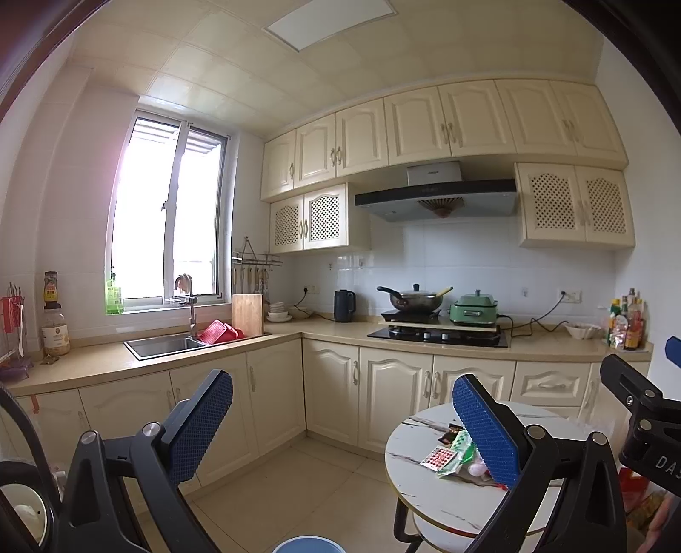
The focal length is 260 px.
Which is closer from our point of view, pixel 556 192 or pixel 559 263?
pixel 556 192

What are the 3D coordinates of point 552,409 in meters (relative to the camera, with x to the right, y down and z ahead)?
(1.071, 0.544, 1.004)

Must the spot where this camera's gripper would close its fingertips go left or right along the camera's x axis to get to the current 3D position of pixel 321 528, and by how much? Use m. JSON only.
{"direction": "left", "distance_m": 0.086}

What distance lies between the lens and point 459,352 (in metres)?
1.282

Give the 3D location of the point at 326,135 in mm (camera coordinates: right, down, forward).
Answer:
(-109, -1277, 1845)

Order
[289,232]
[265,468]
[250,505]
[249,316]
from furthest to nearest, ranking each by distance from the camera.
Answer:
1. [289,232]
2. [249,316]
3. [265,468]
4. [250,505]

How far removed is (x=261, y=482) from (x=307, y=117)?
2649 millimetres

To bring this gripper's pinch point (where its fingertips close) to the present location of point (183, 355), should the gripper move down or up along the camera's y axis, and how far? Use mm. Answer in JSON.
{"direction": "down", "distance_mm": 215}

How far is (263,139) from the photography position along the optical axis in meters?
2.188

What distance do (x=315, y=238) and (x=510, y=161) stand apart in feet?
4.926

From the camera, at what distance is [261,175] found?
2.204 metres

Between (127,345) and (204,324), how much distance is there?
62.2 cm

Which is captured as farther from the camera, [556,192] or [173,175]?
[173,175]

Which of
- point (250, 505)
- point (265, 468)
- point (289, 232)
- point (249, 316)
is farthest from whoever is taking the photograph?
point (289, 232)

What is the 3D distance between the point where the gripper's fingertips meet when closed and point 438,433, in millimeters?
599

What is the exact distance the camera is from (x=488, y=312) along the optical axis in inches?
52.54

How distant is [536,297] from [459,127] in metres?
1.199

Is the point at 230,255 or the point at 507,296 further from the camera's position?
the point at 230,255

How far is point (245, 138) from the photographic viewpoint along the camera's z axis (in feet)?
6.654

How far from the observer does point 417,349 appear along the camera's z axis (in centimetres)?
140.2

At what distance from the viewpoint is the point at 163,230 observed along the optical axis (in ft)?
5.224

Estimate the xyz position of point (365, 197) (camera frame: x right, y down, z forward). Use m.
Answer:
(0.154, -0.647, 1.624)

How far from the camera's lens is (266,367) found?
5.207 ft

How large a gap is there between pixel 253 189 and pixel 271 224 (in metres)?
0.360

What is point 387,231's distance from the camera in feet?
6.862

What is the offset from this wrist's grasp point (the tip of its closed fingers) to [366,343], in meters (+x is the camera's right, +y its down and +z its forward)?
(0.149, 0.201, 1.425)

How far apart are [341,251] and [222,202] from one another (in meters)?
1.089
